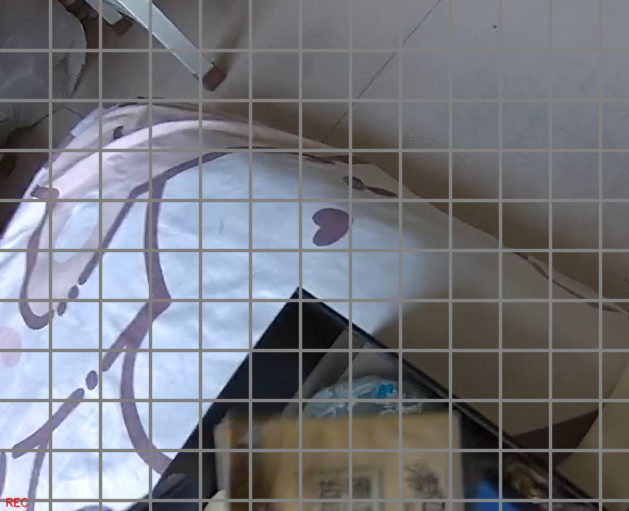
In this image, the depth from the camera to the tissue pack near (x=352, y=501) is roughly 0.125 m.
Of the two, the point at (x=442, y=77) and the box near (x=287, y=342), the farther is the point at (x=442, y=77).
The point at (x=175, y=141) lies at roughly 0.400 m from the camera.
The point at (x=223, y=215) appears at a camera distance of 0.332 m.
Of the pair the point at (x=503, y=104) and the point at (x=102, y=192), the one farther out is the point at (x=503, y=104).
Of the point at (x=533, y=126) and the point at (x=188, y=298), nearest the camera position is the point at (x=188, y=298).
